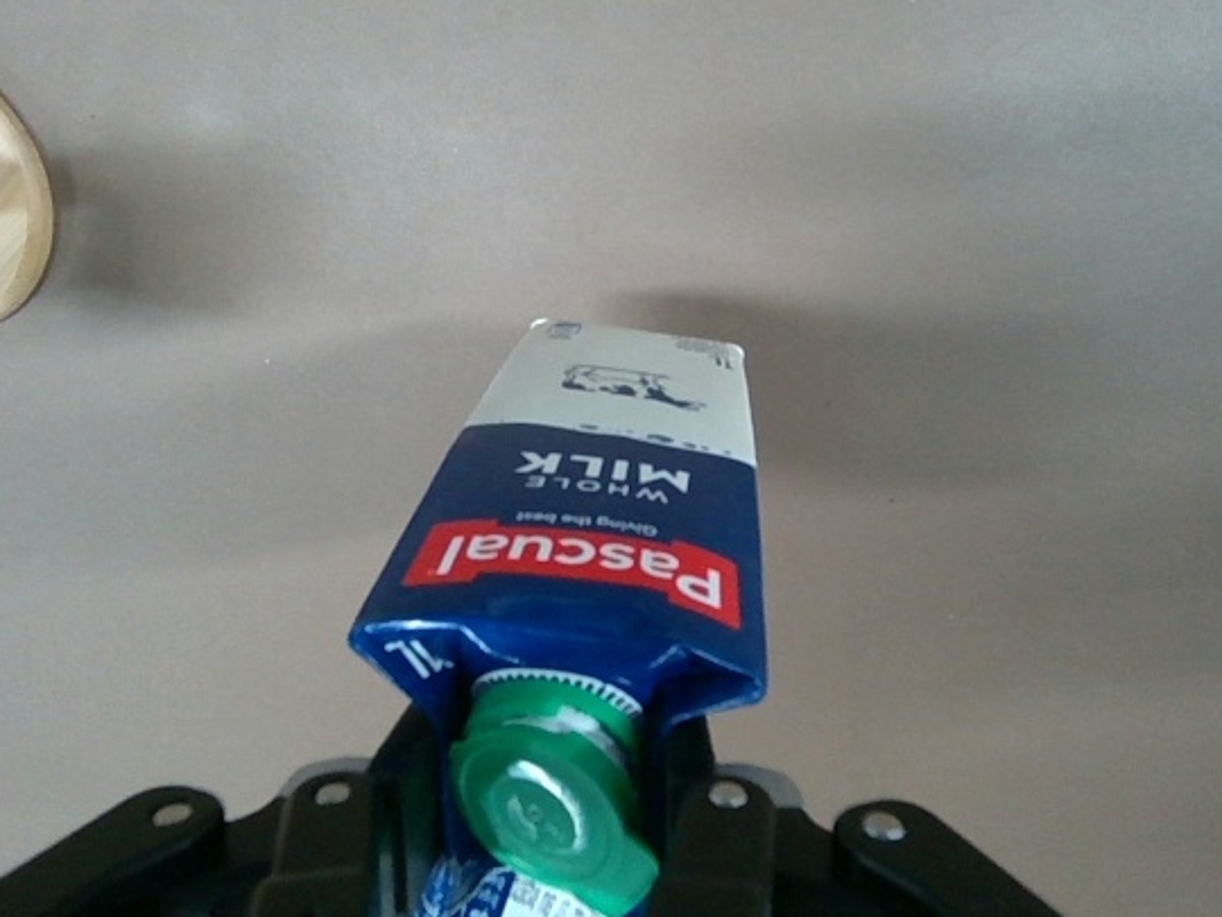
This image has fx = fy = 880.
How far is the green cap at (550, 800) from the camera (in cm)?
13.5
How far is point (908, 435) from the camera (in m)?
0.41
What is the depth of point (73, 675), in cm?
47.4
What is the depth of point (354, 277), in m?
0.40
